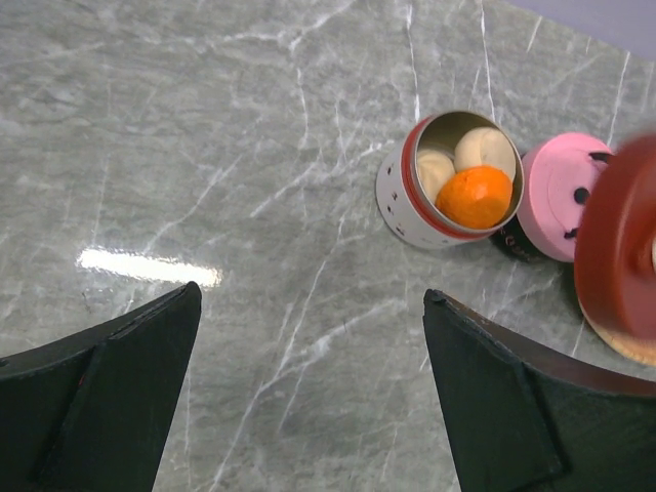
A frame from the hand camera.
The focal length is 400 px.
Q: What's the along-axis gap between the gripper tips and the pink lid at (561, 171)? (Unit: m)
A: I'd say 0.214m.
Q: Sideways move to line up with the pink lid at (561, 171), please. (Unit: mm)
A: My estimate is 223mm to the right.
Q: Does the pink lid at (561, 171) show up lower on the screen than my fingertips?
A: No.
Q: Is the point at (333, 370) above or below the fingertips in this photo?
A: The point at (333, 370) appears below the fingertips in the photo.
